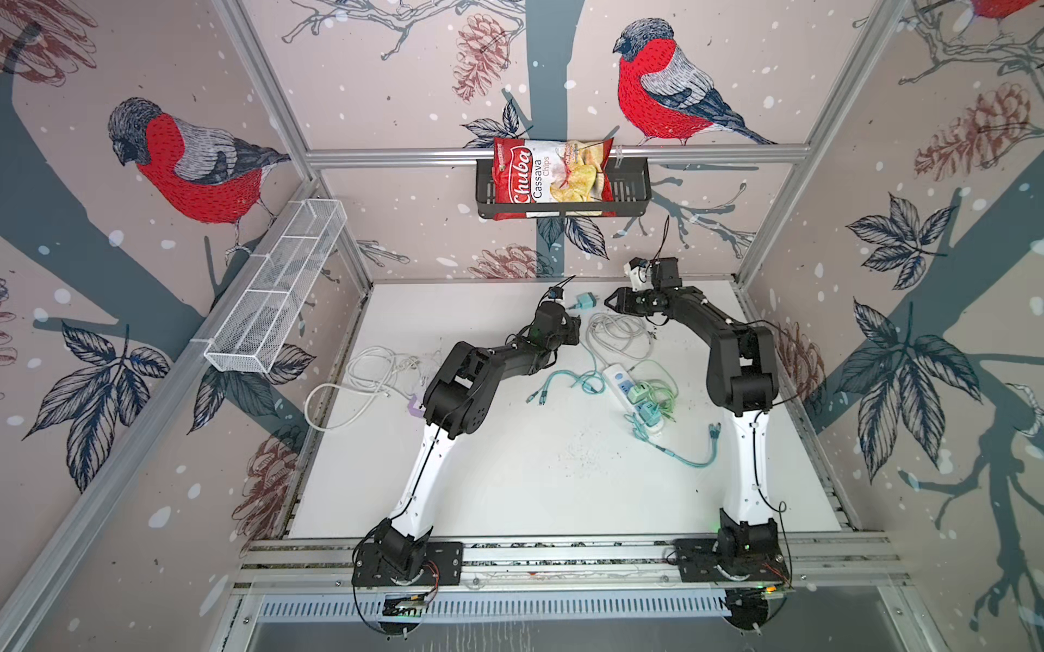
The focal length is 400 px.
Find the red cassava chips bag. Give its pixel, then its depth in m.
(524, 170), 0.908 m
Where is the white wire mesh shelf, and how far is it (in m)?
(278, 281), 0.811 m
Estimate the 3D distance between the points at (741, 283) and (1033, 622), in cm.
90.2
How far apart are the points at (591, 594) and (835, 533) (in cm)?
50.9
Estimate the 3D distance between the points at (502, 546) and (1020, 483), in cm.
81.1
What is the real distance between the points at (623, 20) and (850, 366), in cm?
86.9
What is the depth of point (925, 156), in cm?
67.9
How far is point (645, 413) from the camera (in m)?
0.882
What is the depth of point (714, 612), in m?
0.700
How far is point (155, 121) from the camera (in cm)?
60.7
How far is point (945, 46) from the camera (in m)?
0.649
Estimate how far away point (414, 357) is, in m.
1.045
